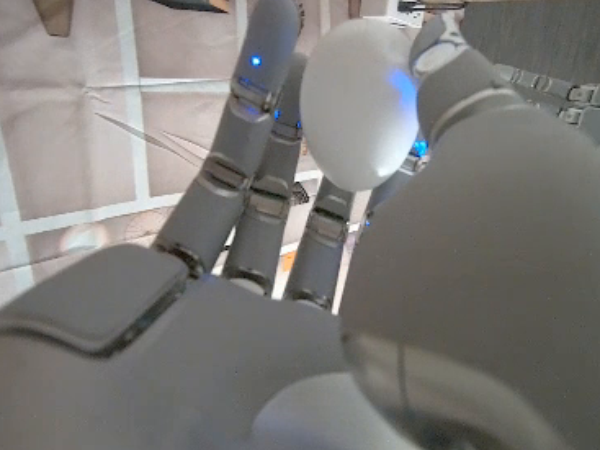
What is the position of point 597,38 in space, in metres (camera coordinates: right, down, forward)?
(1.215, -0.702, 1.387)

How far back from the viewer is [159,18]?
48.5cm

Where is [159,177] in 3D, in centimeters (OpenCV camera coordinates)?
(-20.4, -6.5, 54.6)

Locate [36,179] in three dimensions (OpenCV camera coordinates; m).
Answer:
(-0.314, -0.051, 0.458)

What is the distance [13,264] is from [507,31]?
1.94 m

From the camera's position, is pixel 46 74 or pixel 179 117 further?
pixel 179 117

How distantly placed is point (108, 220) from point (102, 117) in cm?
12.9

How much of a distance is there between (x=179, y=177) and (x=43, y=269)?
20.2cm

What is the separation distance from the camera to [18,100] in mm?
424

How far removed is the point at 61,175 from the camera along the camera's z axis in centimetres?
47.2

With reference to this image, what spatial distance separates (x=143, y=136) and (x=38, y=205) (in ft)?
0.48

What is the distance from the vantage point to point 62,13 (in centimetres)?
42.1

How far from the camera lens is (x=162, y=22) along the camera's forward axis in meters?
0.49

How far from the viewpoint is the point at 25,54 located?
1.359 ft

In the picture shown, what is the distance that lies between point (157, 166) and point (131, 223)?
0.09 meters

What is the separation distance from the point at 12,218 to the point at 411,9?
73.5cm

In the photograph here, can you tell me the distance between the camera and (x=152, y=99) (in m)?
0.51

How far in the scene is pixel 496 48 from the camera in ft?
5.44

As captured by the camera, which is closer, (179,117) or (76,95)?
(76,95)

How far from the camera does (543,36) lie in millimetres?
1513
